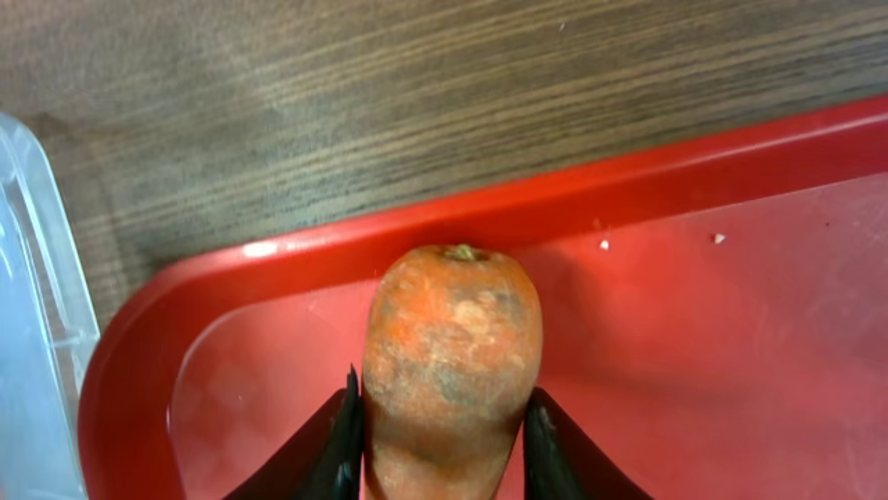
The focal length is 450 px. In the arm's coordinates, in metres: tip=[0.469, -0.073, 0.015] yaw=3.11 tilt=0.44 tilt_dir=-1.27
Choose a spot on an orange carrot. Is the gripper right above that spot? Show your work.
Orange carrot: pixel (451, 340)
Going straight down, the gripper lands at: (440, 410)
Offset right in the image ~ 0.003 m
Offset up in the image ~ 0.017 m
Image right, in the arm's axes = (cos(yaw), sin(yaw)) = (cos(3.11), sin(3.11)) = (-1.000, 0.032)
Image up, in the arm's axes = (-sin(yaw), cos(yaw)) = (-0.032, -1.000)
Move = offset right * image right + offset up * image up = 0.003 * (-1.000, 0.032) + 0.017 * (-0.032, -1.000) = (-0.004, -0.017) m
Target = tip + move = (0.469, -0.073) + (-0.004, -0.017) = (0.465, -0.090) m
Length of the move = sqrt((-0.004)**2 + (-0.017)**2) = 0.017 m
Lined up (within 0.02 m)? 0.017 < 0.02, so yes
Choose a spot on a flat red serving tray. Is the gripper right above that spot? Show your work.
Flat red serving tray: pixel (222, 271)
Going straight down, the gripper lands at: (440, 410)
Offset right in the image ~ -0.053 m
Offset up in the image ~ 0.027 m
Image right, in the arm's axes = (cos(yaw), sin(yaw)) = (cos(3.11), sin(3.11)) = (-1.000, 0.032)
Image up, in the arm's axes = (-sin(yaw), cos(yaw)) = (-0.032, -1.000)
Move = offset right * image right + offset up * image up = -0.053 * (-1.000, 0.032) + 0.027 * (-0.032, -1.000) = (0.052, -0.029) m
Target = tip + move = (0.469, -0.073) + (0.052, -0.029) = (0.521, -0.102) m
Length of the move = sqrt(0.052**2 + (-0.029)**2) = 0.060 m
Lined up (within 0.02 m)? 0.060 >= 0.02, so no
